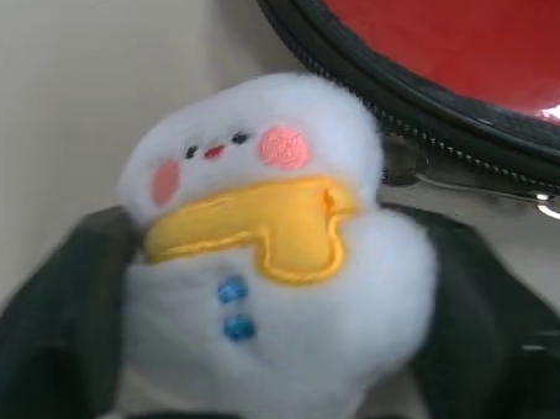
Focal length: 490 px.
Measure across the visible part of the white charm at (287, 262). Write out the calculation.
Real span ≈ 4.9 cm
Edges: (137, 260), (434, 265)
Span in the image = √((434 - 137)² + (265 - 260)²) = 297 px
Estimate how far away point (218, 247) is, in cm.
7.7
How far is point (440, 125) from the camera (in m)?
0.092
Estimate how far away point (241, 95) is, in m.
0.092
